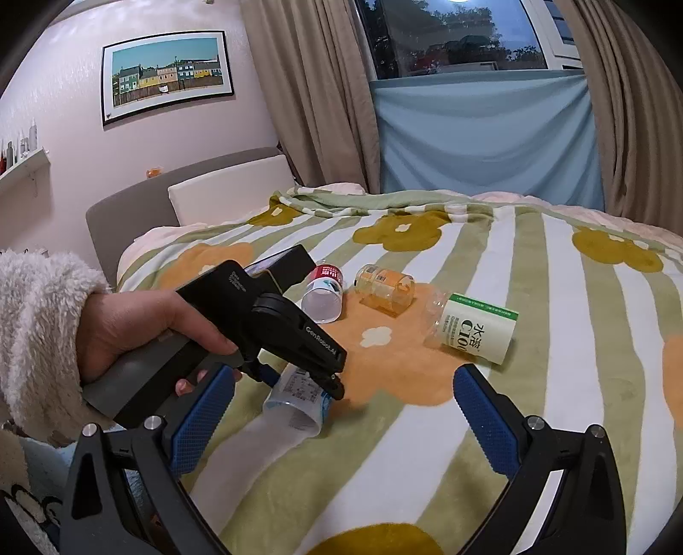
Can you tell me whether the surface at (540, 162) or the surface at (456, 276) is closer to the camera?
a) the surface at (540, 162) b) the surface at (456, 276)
b
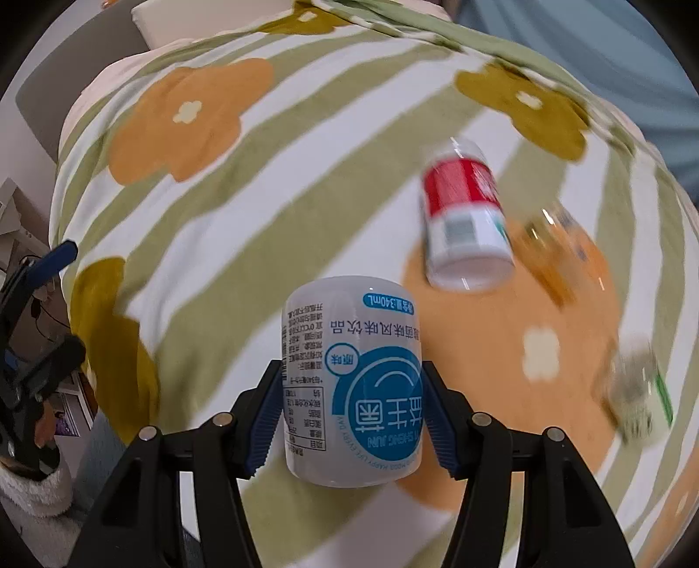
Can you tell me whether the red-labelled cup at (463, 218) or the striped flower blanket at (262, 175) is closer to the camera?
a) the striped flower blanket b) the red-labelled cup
b
